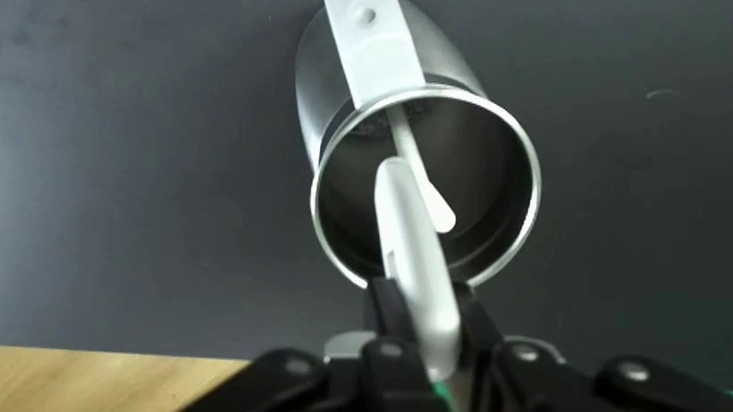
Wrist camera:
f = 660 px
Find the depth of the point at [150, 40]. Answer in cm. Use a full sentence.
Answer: The depth at the point at [150, 40] is 43.3 cm.
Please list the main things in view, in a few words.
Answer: Cylindrical container with handle, slender white object, gripper, flat surface, wooden area
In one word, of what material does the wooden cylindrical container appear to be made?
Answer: Metal
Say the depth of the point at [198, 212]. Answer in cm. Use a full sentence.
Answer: The z-distance from the camera to the point at [198, 212] is 48.7 cm.
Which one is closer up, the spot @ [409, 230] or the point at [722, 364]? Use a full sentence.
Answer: Between the spot @ [409, 230] and the point at [722, 364], the lens is nearest to the spot @ [409, 230].
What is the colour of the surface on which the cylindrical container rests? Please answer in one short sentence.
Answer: The surface is dark grey.
